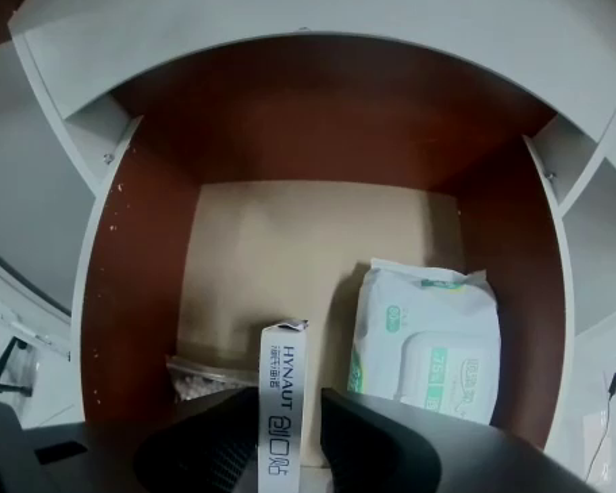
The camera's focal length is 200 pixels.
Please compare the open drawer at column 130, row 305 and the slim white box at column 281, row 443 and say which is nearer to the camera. The slim white box
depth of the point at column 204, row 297 16.9 centimeters
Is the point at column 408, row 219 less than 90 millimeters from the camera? No
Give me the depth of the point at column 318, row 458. 12.0 centimeters
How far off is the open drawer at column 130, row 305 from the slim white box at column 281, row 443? 13.2 centimeters
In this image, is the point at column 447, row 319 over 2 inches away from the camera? Yes
